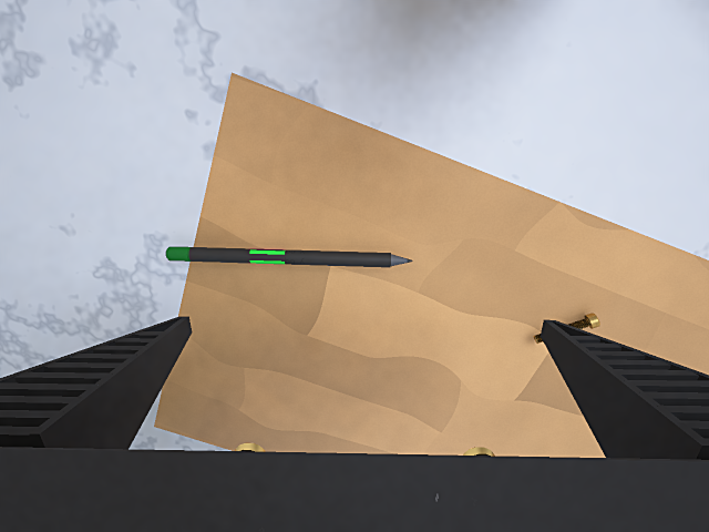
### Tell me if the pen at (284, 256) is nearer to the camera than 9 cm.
No

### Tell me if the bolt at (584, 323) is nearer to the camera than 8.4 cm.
No

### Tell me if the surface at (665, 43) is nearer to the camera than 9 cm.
No

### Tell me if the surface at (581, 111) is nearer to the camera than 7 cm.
No

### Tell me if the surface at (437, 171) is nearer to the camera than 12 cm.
No

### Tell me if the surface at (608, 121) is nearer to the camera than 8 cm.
No

